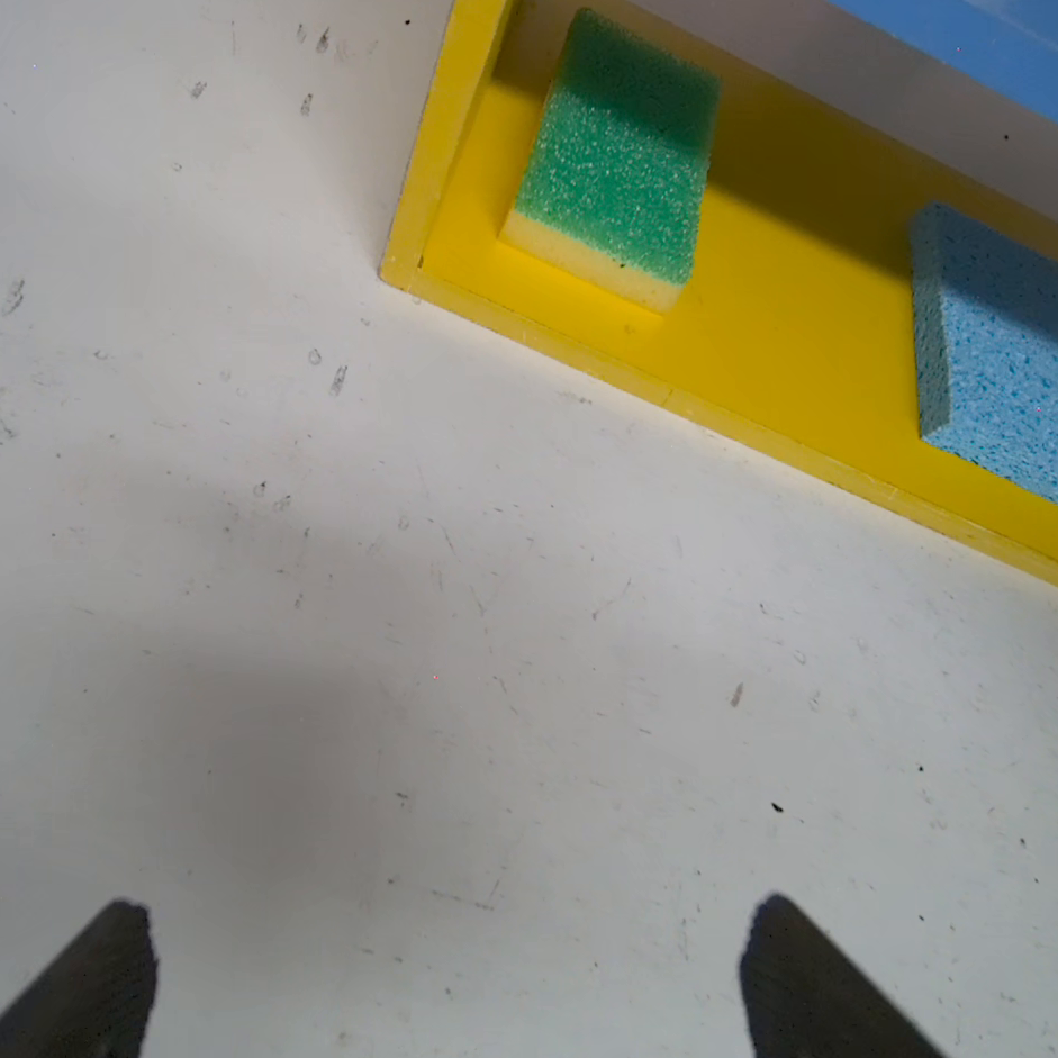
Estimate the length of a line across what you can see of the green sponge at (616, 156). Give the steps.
Actual size ≈ 6.7 cm
Edges: (538, 131), (705, 186)
Size in pixels = √((705 − 538)² + (186 − 131)²) = 176 px
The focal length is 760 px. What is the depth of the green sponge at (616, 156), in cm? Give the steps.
Distance = focal length × actual size ÷ size in pixels = 760 × 6.7 ÷ 176 = 28.9 cm
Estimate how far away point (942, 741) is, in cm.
25.4
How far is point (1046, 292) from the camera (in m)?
0.33
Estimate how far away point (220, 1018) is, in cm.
17.1
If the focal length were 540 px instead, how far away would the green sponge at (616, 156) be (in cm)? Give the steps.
Distance = focal length × actual size ÷ size in pixels = 540 × 6.7 ÷ 176 = 20.6 cm
